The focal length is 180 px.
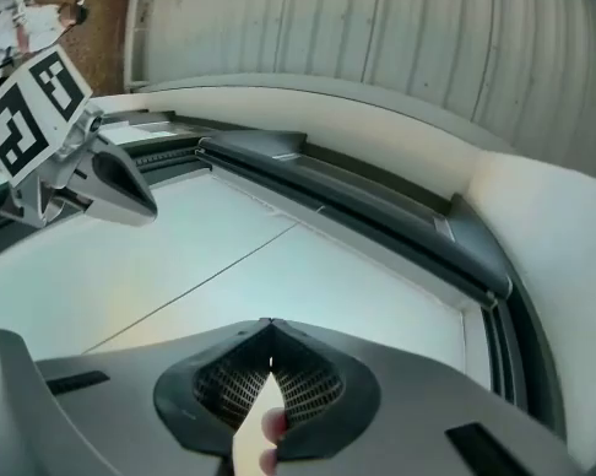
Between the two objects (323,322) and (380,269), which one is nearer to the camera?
(323,322)

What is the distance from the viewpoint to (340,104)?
2.869ft

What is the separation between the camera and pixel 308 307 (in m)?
0.263

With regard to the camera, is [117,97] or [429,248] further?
[117,97]

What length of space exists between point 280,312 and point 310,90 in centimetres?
124.9

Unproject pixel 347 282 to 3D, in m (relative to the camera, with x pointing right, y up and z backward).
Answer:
(0.087, -0.078, -0.320)

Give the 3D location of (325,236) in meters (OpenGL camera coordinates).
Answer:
(0.061, 0.004, -0.407)

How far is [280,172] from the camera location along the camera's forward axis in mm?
380

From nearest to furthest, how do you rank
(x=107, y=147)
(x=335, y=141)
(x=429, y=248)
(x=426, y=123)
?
(x=107, y=147) < (x=429, y=248) < (x=426, y=123) < (x=335, y=141)

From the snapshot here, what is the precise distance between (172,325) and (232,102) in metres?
1.563

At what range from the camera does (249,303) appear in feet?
0.795

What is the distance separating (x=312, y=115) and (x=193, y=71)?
1737 millimetres

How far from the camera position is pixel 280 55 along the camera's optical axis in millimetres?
1070

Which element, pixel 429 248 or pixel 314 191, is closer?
pixel 429 248

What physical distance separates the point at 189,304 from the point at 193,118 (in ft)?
6.443

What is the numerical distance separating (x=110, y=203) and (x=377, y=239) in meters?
0.363

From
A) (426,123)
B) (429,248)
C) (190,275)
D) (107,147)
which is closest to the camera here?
(107,147)

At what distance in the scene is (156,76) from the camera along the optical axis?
1665mm

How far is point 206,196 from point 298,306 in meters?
0.349

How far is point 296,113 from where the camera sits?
1.003 meters

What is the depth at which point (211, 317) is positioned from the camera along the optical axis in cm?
21.0

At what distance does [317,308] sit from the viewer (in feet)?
0.871

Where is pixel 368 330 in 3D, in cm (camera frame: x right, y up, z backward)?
(10.5, -13.5, -25.5)
